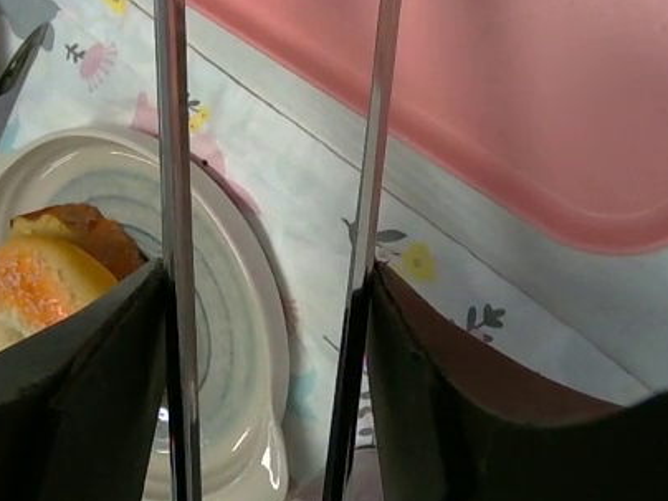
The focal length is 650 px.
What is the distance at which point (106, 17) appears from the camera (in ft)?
0.913

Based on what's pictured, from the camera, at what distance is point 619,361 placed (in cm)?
22.3

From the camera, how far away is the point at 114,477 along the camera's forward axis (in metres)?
0.102

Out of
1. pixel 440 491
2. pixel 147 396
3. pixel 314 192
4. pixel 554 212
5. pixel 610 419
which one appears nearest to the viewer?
pixel 610 419

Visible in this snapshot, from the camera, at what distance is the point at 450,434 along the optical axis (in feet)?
0.232

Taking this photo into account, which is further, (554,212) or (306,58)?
(306,58)

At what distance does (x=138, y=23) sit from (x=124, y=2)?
0.038 feet

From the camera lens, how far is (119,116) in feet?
0.950

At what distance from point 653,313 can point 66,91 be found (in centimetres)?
26.5

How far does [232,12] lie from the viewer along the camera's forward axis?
0.245m

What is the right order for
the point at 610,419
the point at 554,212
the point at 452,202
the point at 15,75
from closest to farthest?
the point at 610,419
the point at 554,212
the point at 452,202
the point at 15,75

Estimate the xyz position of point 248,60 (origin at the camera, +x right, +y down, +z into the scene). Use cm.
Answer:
(-3.4, -7.6, 25.3)

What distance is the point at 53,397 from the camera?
0.076 meters

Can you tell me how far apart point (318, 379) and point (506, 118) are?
134mm

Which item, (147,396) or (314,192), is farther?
(314,192)

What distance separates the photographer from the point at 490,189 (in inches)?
8.59

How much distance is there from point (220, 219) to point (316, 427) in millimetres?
100

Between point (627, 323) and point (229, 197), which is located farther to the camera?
point (229, 197)

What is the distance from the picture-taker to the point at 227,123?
26.5cm

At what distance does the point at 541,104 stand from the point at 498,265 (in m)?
0.058

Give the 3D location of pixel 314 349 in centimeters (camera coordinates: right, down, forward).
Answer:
(-0.8, 4.1, 27.6)

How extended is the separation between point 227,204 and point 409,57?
0.310 ft

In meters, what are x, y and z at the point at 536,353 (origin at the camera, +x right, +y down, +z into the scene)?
(0.071, 0.036, 0.235)
